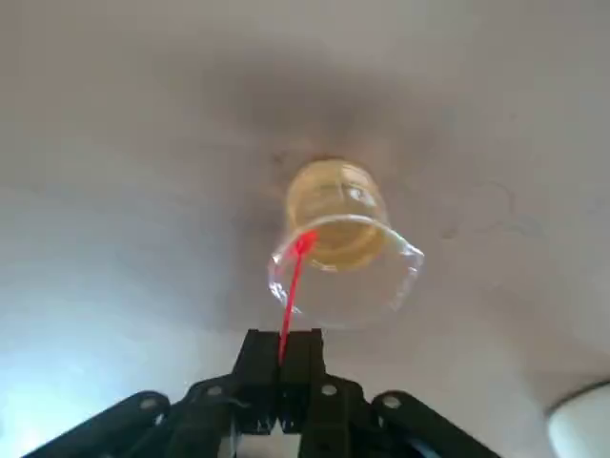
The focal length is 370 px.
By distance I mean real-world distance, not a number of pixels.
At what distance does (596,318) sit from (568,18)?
26.8 cm

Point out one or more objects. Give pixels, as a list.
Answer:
- red stick [292,294]

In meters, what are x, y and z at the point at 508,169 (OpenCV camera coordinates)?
(0.147, -0.047, 0.268)

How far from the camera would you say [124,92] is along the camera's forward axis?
0.242m

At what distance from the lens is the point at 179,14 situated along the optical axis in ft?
0.719

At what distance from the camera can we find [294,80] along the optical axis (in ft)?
0.781

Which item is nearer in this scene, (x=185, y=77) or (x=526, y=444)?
(x=185, y=77)

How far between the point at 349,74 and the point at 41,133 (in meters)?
0.217

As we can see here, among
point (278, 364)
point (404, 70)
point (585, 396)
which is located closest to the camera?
point (278, 364)

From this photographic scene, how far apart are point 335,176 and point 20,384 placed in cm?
41.9

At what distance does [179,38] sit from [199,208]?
118mm

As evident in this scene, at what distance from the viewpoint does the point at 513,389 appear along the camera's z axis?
39.9 cm

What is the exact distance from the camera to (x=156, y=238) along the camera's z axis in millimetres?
301

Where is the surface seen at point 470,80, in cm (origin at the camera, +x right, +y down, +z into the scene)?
(10.5, -9.9, 23.7)

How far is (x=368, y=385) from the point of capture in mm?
396

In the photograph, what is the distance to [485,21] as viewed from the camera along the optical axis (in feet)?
0.720

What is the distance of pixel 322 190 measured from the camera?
225 millimetres

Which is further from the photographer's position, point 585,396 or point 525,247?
point 585,396
